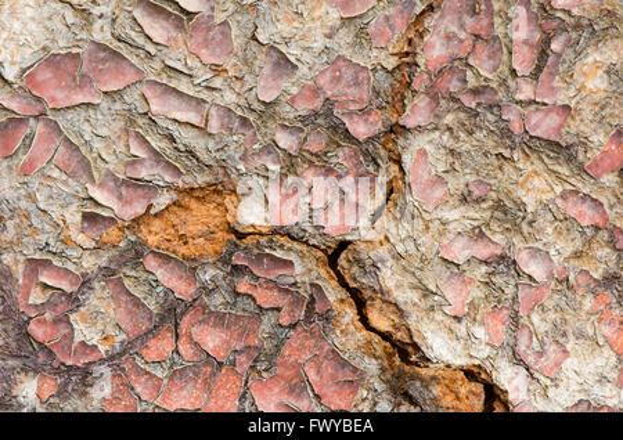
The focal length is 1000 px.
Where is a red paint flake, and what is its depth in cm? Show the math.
Position in the image: (61, 82)
Opposite edges: (28, 72), (100, 94)
Apparent size = √((100 − 28)² + (94 − 72)²) = 75 px
Physical size ≈ 2.4 cm
Depth = focal length × physical size ÷ apparent size = 1000 × 2.4 ÷ 75 = 32.0 cm
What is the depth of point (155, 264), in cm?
33.0
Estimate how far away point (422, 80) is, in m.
0.34
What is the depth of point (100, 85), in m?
0.32
